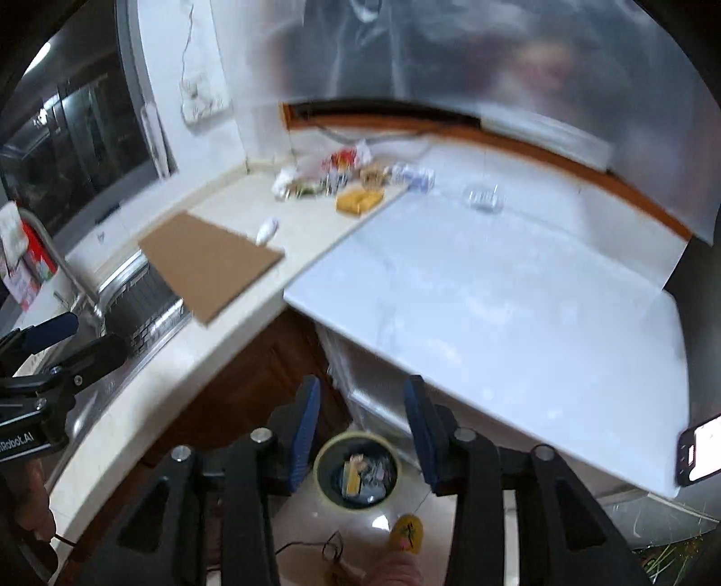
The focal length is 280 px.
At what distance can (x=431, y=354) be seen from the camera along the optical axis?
0.281 metres

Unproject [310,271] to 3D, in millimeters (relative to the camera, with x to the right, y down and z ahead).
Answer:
(-72, -57, 389)

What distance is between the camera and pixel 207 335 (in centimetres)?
32.8

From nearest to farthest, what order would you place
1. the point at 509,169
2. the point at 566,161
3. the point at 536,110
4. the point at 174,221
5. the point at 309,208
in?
the point at 536,110, the point at 566,161, the point at 509,169, the point at 309,208, the point at 174,221

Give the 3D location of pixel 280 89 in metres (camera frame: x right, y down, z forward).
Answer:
(-0.179, -0.495, 0.450)

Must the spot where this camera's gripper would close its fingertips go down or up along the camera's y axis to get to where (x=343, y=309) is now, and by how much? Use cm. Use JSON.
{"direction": "up", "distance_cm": 3.8}

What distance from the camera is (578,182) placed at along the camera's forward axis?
0.316 meters

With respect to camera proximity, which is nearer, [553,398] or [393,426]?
[553,398]

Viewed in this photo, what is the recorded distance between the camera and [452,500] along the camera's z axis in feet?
2.402

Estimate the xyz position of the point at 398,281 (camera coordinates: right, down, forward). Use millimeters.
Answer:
(49, -38, 356)

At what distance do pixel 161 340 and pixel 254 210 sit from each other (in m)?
0.349

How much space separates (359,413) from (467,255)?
470 mm

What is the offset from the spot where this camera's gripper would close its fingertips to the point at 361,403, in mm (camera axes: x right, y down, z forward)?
(1, 165, 448)

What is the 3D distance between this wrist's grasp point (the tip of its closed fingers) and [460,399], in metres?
0.158

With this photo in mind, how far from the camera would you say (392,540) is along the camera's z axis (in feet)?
2.137

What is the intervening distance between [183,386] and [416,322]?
0.303 metres

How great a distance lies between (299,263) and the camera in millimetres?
397

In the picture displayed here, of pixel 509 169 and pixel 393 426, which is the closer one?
pixel 509 169

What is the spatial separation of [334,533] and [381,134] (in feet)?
3.740

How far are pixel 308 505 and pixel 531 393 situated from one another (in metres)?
0.864

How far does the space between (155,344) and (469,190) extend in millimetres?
616

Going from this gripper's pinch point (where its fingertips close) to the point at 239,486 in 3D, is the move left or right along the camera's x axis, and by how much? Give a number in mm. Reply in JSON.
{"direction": "left", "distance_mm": 31}

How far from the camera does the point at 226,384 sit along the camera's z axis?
380mm

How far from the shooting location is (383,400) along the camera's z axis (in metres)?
0.518

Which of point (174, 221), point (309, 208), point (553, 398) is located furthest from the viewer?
point (174, 221)

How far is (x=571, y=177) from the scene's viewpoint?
1.050 ft
